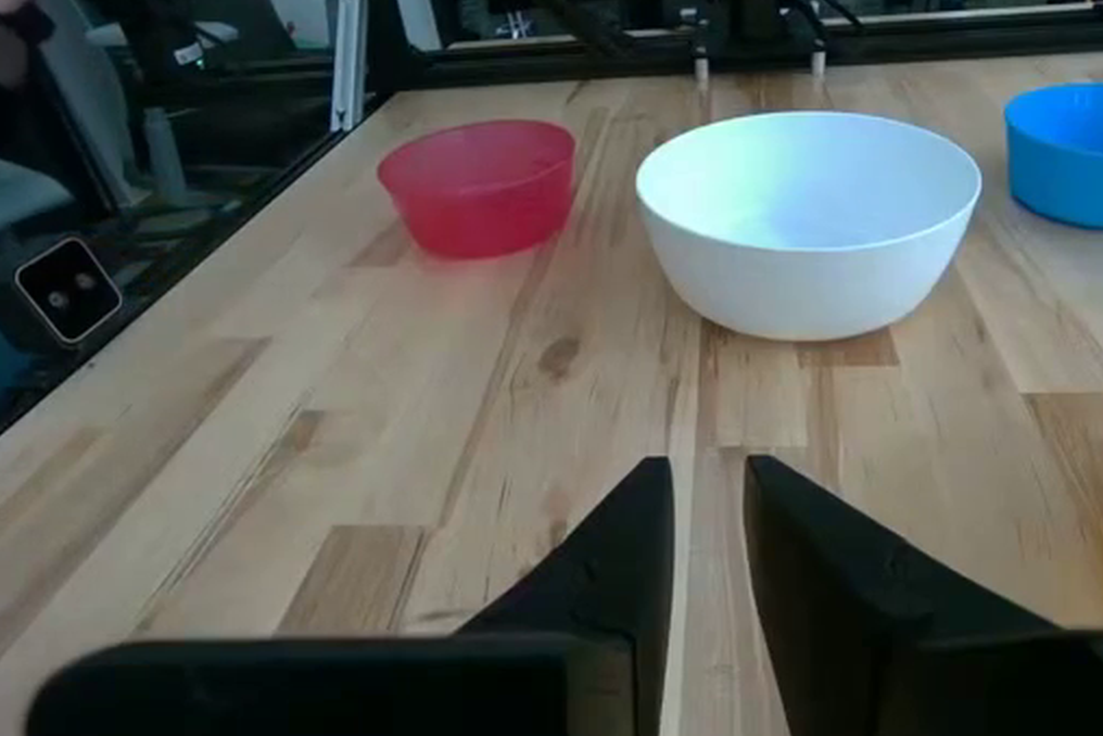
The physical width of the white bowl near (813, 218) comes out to 14.1 centimetres.
